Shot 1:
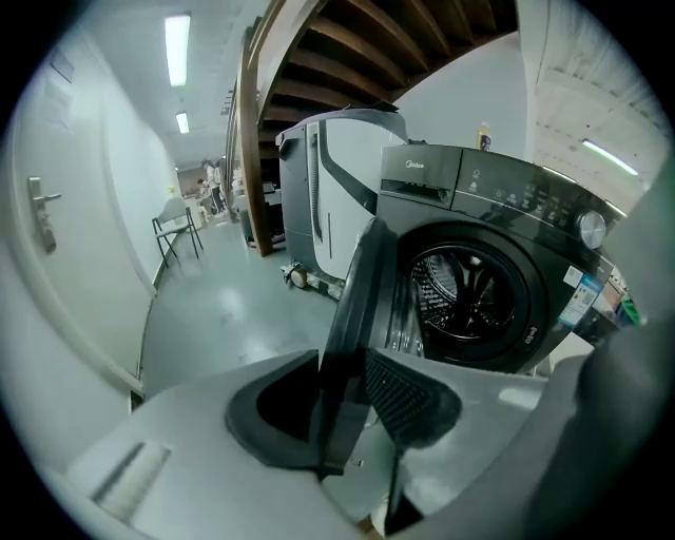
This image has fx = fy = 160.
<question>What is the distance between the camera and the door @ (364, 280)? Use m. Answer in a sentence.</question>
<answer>The distance from the camera to the door @ (364, 280) is 0.111 metres.</answer>
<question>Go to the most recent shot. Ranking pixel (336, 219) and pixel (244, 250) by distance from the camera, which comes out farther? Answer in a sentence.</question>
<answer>Comparing how far pixel (336, 219) and pixel (244, 250) are from the camera, the farther is pixel (244, 250).</answer>
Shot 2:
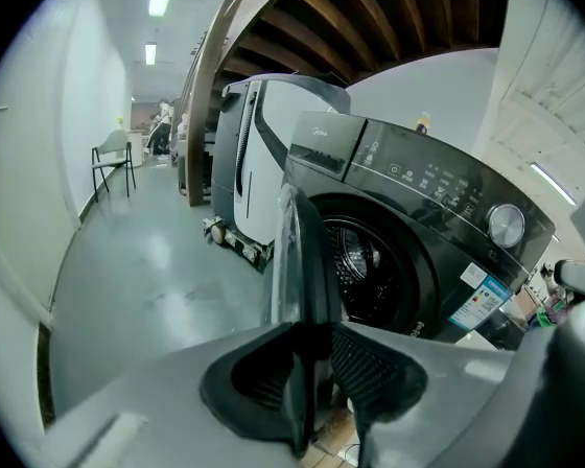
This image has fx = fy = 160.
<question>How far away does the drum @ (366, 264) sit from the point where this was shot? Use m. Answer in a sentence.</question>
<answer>In this image, the depth of the drum @ (366, 264) is roughly 0.314 metres.</answer>
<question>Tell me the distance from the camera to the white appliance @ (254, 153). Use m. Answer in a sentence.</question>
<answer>The white appliance @ (254, 153) sits 0.662 metres from the camera.</answer>
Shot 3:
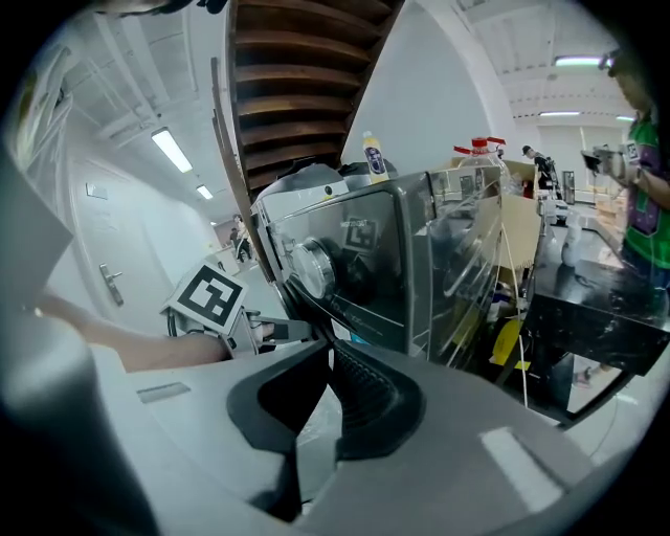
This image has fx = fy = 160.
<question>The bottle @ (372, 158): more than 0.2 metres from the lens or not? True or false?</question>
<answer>True.</answer>
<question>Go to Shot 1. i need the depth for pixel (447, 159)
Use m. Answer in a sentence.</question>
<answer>The distance from the camera to pixel (447, 159) is 0.243 metres.</answer>
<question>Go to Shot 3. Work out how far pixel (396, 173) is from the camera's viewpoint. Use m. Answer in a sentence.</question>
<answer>The depth at pixel (396, 173) is 1.184 metres.</answer>
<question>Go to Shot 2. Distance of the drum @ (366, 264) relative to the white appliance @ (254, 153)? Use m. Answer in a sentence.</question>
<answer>Taking depth into account, the white appliance @ (254, 153) and the drum @ (366, 264) are 0.641 metres apart.</answer>
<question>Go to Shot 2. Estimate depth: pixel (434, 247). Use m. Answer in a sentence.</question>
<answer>From where the picture was taken, pixel (434, 247) is about 0.195 metres away.</answer>
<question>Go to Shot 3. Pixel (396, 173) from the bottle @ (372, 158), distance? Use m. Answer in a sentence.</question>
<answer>The distance of pixel (396, 173) from the bottle @ (372, 158) is about 0.904 metres.</answer>
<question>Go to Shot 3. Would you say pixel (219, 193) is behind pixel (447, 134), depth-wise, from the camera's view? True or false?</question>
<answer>True.</answer>
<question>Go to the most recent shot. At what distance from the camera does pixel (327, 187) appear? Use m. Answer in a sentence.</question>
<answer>Along the camera's viewing axis, pixel (327, 187) is 0.796 metres out.</answer>
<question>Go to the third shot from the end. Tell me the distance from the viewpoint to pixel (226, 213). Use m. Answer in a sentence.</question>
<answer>Pixel (226, 213) appears at a camera distance of 2.653 metres.</answer>
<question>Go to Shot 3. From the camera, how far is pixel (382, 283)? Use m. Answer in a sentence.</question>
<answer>From where the picture was taken, pixel (382, 283) is about 0.104 metres away.</answer>
